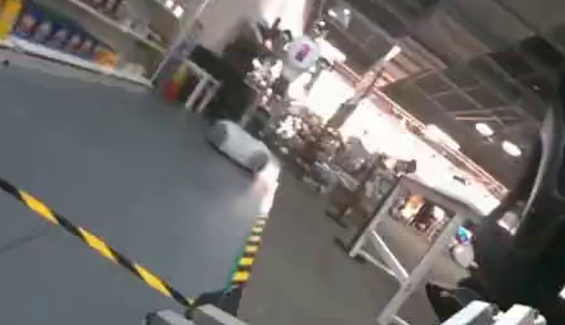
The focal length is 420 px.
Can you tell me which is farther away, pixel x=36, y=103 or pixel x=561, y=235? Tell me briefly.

pixel x=36, y=103

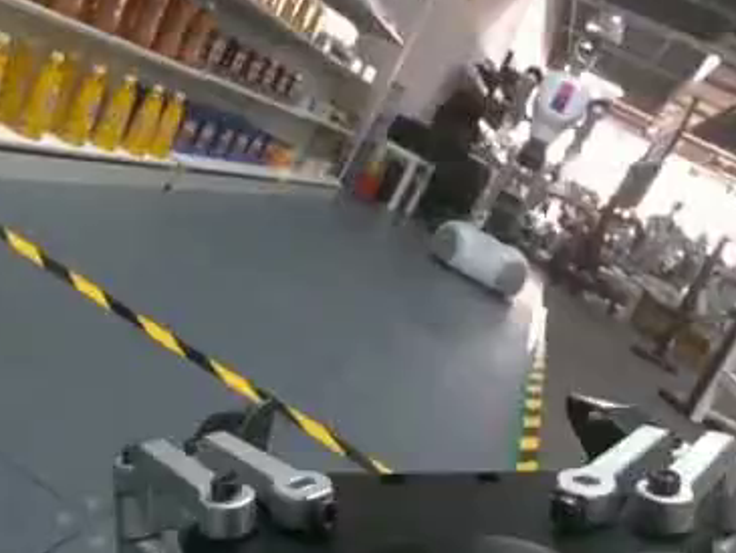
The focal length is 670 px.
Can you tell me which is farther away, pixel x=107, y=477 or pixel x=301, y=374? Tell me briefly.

pixel x=301, y=374

